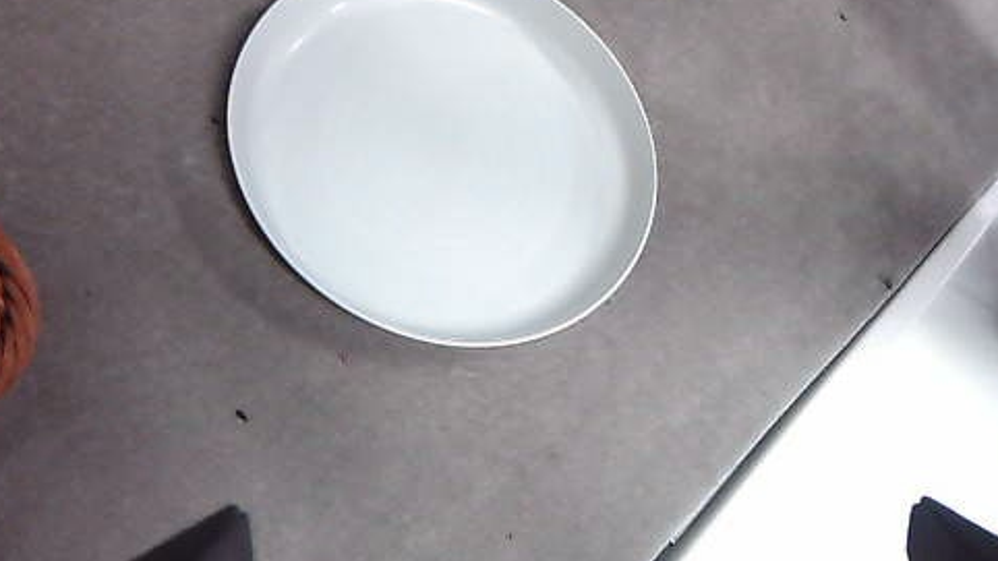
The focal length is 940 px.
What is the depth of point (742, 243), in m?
0.465
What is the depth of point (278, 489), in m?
0.349
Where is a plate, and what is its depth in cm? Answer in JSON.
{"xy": [444, 143], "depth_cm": 41.6}
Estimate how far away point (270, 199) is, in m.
0.376
